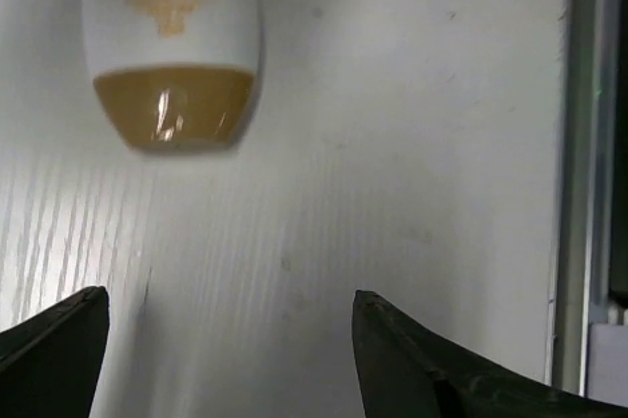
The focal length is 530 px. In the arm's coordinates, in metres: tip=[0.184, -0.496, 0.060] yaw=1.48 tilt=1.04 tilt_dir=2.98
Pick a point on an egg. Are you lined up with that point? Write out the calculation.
Egg: at (171, 31)
Where the gripper would land if it went straight down: (218, 306)
Offset right in the image ≈ -0.019 m
Offset up in the image ≈ 0.089 m
Image right, in the arm's axes = (cos(yaw), sin(yaw)) = (cos(1.48), sin(1.48)) = (0.091, 0.996)
Image up, in the arm's axes = (-sin(yaw), cos(yaw)) = (-0.996, 0.091)
Move = offset right × image right + offset up × image up = -0.019 × (0.091, 0.996) + 0.089 × (-0.996, 0.091) = (-0.090, -0.011) m
New position = tip + move = (0.184, -0.496) + (-0.090, -0.011) = (0.094, -0.507) m
Length of the move = √((-0.090)² + (-0.011)²) = 0.091 m
Lined up (within 0.02 m)? 0.091 ≥ 0.02, so no
